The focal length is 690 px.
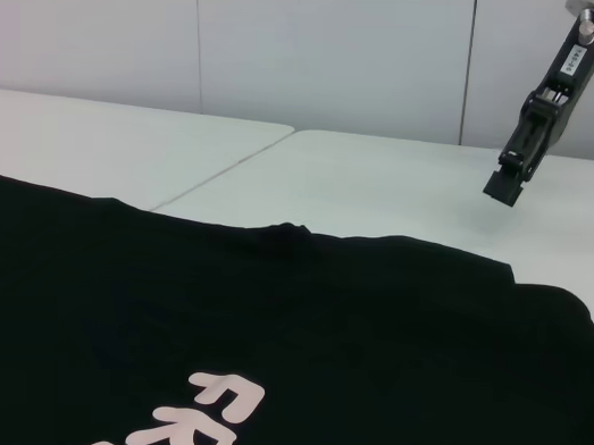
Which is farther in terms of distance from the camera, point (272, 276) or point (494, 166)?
point (494, 166)

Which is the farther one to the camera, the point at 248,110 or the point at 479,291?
the point at 248,110

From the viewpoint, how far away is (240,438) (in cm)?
34.0

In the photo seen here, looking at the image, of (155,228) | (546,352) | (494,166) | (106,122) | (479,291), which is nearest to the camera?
(546,352)

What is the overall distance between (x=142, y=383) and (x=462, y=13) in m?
0.61

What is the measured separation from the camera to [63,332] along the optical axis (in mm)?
427

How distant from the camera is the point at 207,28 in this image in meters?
0.93

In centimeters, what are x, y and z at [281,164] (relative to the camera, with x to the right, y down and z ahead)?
(-1.8, -6.5, 76.3)

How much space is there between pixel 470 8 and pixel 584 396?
0.55m

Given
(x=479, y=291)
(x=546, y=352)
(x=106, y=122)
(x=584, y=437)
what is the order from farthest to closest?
(x=106, y=122) > (x=479, y=291) > (x=546, y=352) > (x=584, y=437)

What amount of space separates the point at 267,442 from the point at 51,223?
13.07 inches

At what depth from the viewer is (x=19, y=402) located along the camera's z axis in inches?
14.30

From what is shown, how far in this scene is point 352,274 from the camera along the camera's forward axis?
1.638 feet

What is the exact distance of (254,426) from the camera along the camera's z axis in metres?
0.35

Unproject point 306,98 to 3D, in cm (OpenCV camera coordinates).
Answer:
(1.2, -16.5, 91.3)

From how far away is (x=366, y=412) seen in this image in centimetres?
36.1

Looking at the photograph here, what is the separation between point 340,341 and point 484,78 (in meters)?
0.51

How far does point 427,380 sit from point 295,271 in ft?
0.48

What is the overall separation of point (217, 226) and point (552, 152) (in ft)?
1.45

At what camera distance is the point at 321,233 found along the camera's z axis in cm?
57.8

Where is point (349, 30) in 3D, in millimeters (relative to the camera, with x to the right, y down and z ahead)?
(65, -240, 862)

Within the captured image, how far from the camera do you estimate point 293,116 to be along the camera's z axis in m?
0.93
